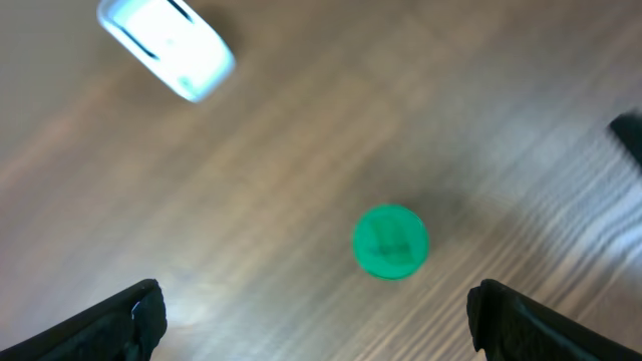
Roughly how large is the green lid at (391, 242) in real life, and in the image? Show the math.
Real size: about 5.6 cm
Edges: (353, 242), (428, 242)
Apparent size = 428 - 353 = 75 px
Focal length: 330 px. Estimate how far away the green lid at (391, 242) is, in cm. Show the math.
Distance = focal length * real size / apparent size = 330 * 5.6 / 75 = 24.6 cm
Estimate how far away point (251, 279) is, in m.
0.343
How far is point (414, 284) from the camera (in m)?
0.321
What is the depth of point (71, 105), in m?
0.412
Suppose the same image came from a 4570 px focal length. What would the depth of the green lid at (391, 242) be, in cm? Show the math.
Distance = focal length * real size / apparent size = 4570 * 5.6 / 75 = 341.2 cm
